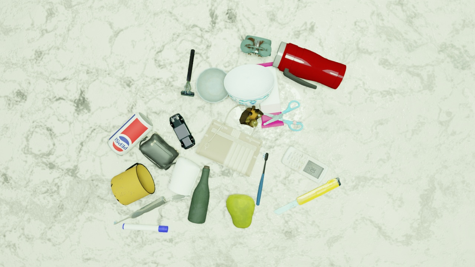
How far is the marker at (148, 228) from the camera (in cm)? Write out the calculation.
Opposite edges: (122, 226), (168, 229)
Real size across the view: about 14.6 cm
Size in the image = sqrt((168 - 122)^2 + (229 - 226)^2) = 46 px
Focal length: about 340 px
Distance from the camera = focal length * real size / size in the image = 340 * 14.6 / 46 = 107.9 cm
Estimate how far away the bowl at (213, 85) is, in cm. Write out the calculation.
Opposite edges: (211, 67), (211, 102)
Real size across the view: about 10.6 cm
Size in the image = 102 - 67 = 35 px
Distance from the camera = focal length * real size / size in the image = 340 * 10.6 / 35 = 103.0 cm
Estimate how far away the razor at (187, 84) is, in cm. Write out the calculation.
Opposite edges: (191, 49), (190, 96)
Real size across the view: about 14.5 cm
Size in the image = sqrt((191 - 190)^2 + (96 - 49)^2) = 47 px
Distance from the camera = focal length * real size / size in the image = 340 * 14.5 / 47 = 104.9 cm
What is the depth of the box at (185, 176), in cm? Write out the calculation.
Opposite edges: (189, 159), (176, 194)
Real size across the view: about 11.3 cm
Size in the image = sqrt((189 - 176)^2 + (194 - 159)^2) = 37 px
Distance from the camera = focal length * real size / size in the image = 340 * 11.3 / 37 = 103.8 cm
